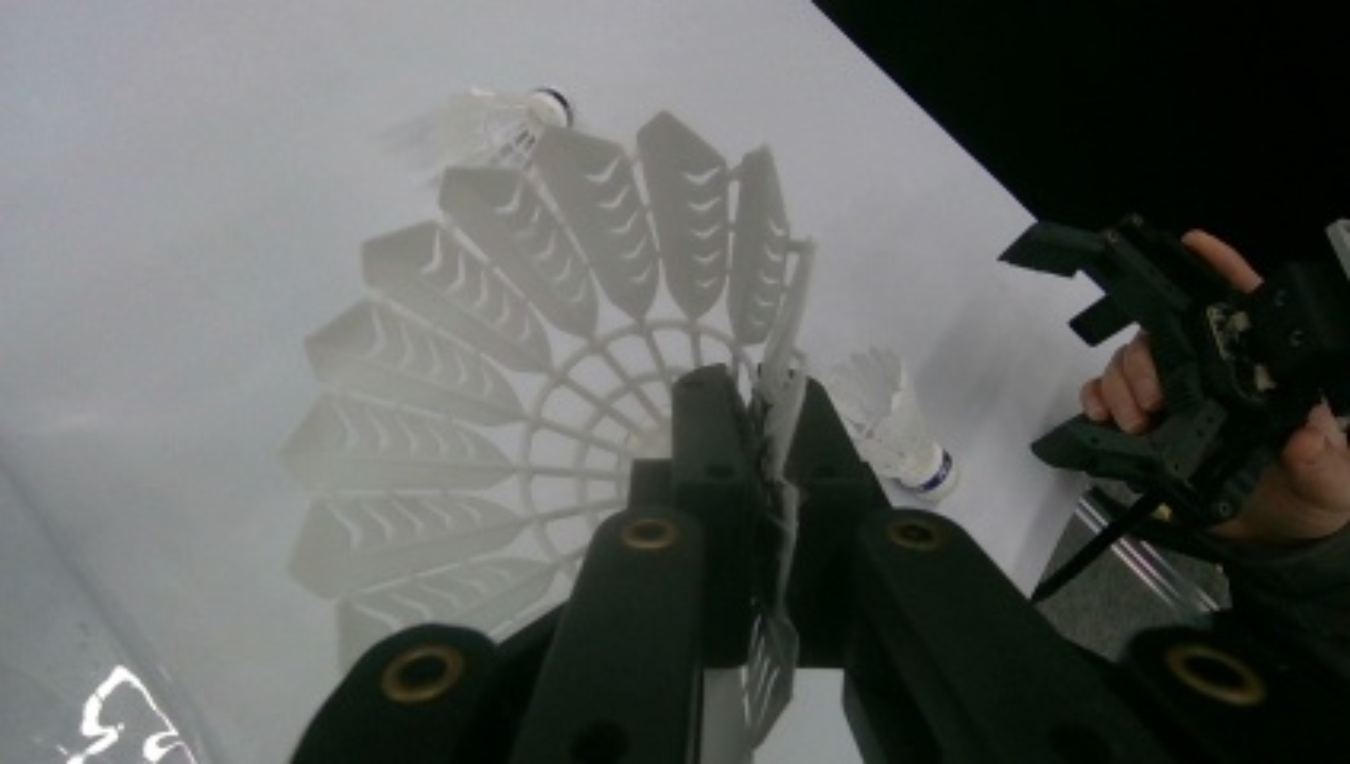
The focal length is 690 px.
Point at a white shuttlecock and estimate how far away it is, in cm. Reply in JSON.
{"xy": [924, 469], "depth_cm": 32.7}
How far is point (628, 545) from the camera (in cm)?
7.1
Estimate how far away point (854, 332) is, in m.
0.38
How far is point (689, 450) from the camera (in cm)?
9.0
